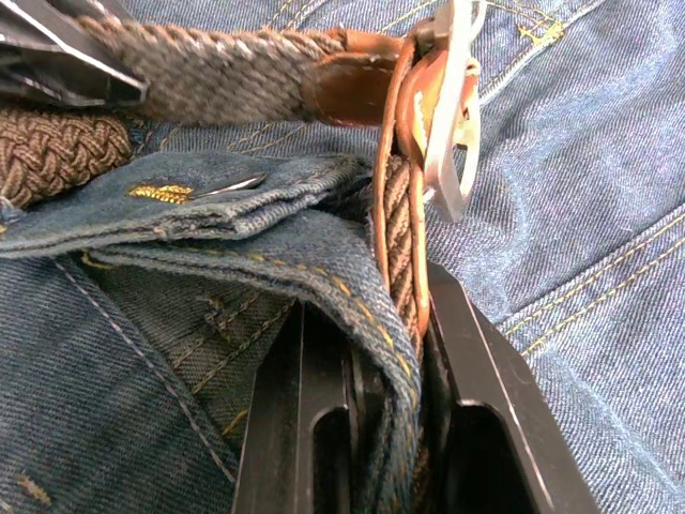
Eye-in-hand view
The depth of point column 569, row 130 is 12.4 cm.
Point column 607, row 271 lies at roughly 10.8 cm from the camera.
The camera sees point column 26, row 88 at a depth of 9.5 cm.
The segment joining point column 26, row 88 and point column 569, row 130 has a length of 14.4 cm.
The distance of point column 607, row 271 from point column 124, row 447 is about 12.1 cm.
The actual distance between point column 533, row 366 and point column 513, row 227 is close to 3.5 cm.
